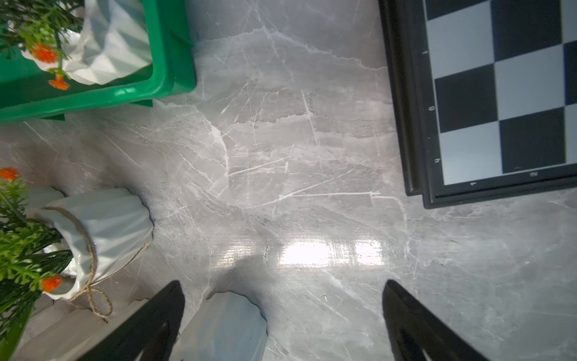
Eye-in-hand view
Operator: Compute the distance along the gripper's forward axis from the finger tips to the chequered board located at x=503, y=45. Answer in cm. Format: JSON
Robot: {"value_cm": 9.0}
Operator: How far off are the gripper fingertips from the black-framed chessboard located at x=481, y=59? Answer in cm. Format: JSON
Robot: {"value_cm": 18.4}
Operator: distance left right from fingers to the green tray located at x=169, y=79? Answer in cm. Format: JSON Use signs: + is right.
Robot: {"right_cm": -8.9}
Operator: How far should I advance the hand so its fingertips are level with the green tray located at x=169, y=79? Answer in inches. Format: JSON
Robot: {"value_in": 4.2}
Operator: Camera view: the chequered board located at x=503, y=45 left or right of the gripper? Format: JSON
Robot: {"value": "right"}
